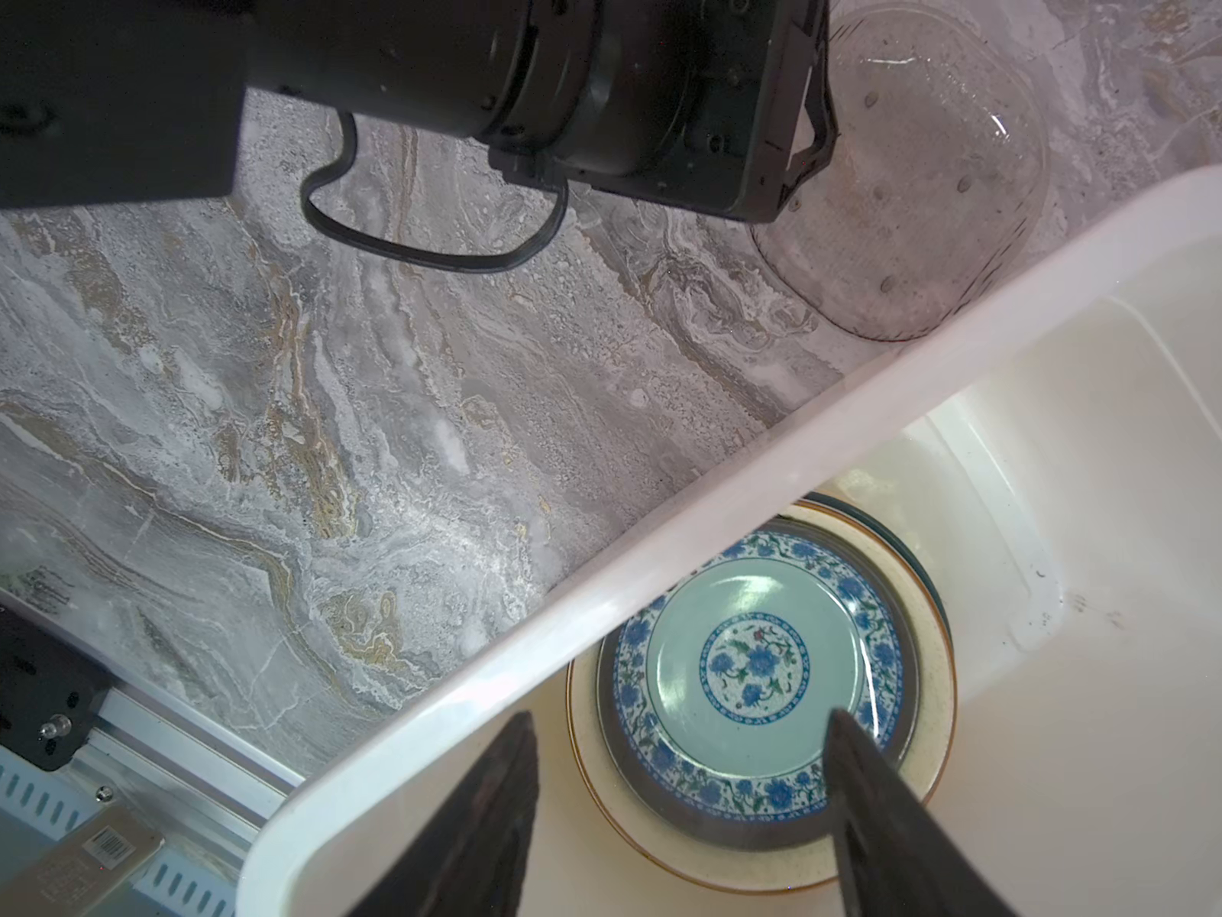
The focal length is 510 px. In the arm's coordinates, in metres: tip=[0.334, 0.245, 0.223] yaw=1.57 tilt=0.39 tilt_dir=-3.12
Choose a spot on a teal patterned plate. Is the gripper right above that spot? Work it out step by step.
Teal patterned plate: pixel (758, 663)
Going straight down, the gripper lands at: (679, 515)
Offset right in the image ≈ 0.039 m
Offset up in the image ≈ -0.059 m
Image right, in the arm's axes = (cos(yaw), sin(yaw)) = (cos(1.57), sin(1.57)) = (0.001, 1.000)
Image up, in the arm's axes = (-sin(yaw), cos(yaw)) = (-1.000, 0.001)
Move = offset right × image right + offset up × image up = 0.039 × (0.001, 1.000) + (-0.059) × (-1.000, 0.001) = (0.059, 0.039) m
Target = tip + move = (0.334, 0.245) + (0.059, 0.039) = (0.393, 0.284) m
Distance to move = √(0.059² + 0.039²) = 0.071 m
Lined up (within 0.02 m)? 0.071 ≥ 0.02, so no
